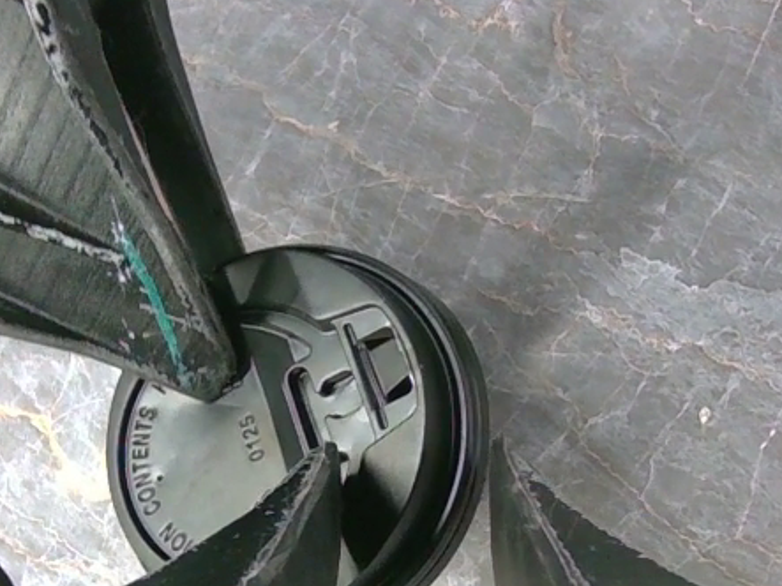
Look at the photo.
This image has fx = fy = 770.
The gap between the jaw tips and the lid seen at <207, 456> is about 2.1 in.
